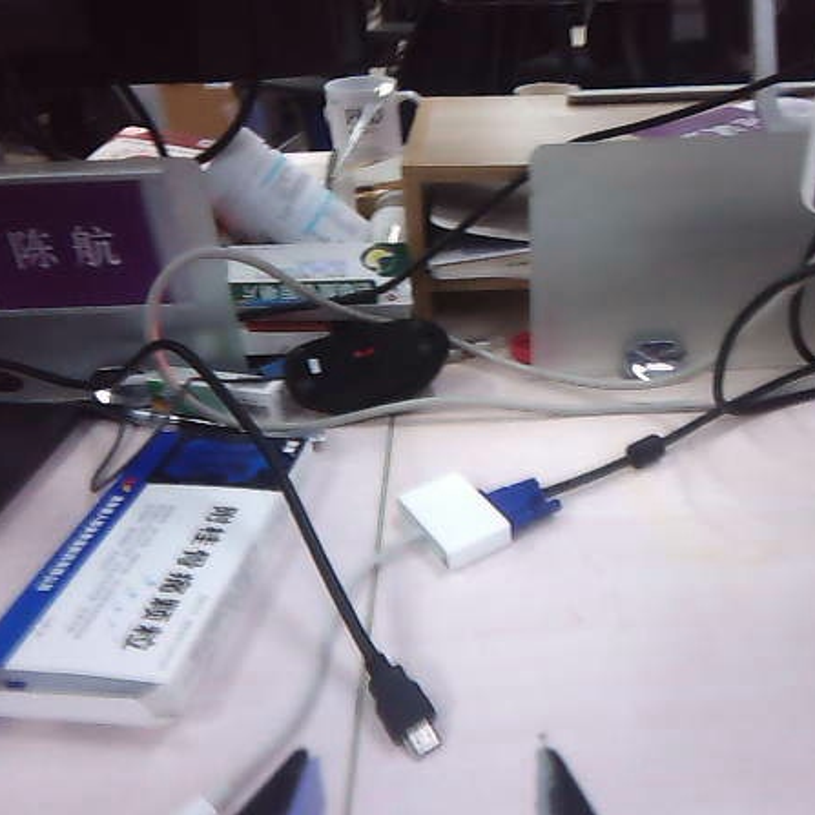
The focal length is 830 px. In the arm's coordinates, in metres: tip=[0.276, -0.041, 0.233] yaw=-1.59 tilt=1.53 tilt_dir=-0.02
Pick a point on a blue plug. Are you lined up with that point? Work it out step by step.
Blue plug: pixel (524, 504)
Spot straight below the gripper: below the picture
Gap right in the picture ≈ 0.007 m
Gap up in the picture ≈ 0.313 m
Picture right, in the arm's axes = (cos(yaw), sin(yaw)) = (cos(-1.59), sin(-1.59)) = (-0.019, -1.000)
Picture up, in the arm's axes = (-sin(yaw), cos(yaw)) = (1.000, -0.019)
Move = gap right * picture right + gap up * picture up = 0.007 * (-0.019, -1.000) + 0.313 * (1.000, -0.019) = (0.313, -0.013) m
Target = tip + move = (0.276, -0.041) + (0.313, -0.013) = (0.589, -0.054) m
Length of the move = sqrt(0.313^2 + (-0.013)^2) = 0.313 m
Lined up (within 0.02 m)? 0.313 >= 0.02, so no
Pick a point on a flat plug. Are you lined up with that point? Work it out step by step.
Flat plug: pixel (403, 701)
Spot straight below the gripper: below the picture
Gap right in the picture ≈ -0.045 m
Gap up in the picture ≈ 0.181 m
Picture right, in the arm's axes = (cos(yaw), sin(yaw)) = (cos(-1.59), sin(-1.59)) = (-0.019, -1.000)
Picture up, in the arm's axes = (-sin(yaw), cos(yaw)) = (1.000, -0.019)
Move = gap right * picture right + gap up * picture up = -0.045 * (-0.019, -1.000) + 0.181 * (1.000, -0.019) = (0.182, 0.042) m
Target = tip + move = (0.276, -0.041) + (0.182, 0.042) = (0.458, 0.001) m
Length of the move = sqrt(0.182^2 + 0.042^2) = 0.187 m
Lined up (within 0.02 m)? 0.187 >= 0.02, so no
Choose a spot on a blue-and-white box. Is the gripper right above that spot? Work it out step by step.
Blue-and-white box: pixel (135, 584)
Spot straight below the gripper: below the picture
Gap right in the picture ≈ -0.181 m
Gap up in the picture ≈ 0.246 m
Picture right, in the arm's axes = (cos(yaw), sin(yaw)) = (cos(-1.59), sin(-1.59)) = (-0.019, -1.000)
Picture up, in the arm's axes = (-sin(yaw), cos(yaw)) = (1.000, -0.019)
Move = gap right * picture right + gap up * picture up = -0.181 * (-0.019, -1.000) + 0.246 * (1.000, -0.019) = (0.249, 0.176) m
Target = tip + move = (0.276, -0.041) + (0.249, 0.176) = (0.525, 0.135) m
Length of the move = sqrt(0.249^2 + 0.176^2) = 0.305 m
Lined up (within 0.02 m)? 0.305 >= 0.02, so no
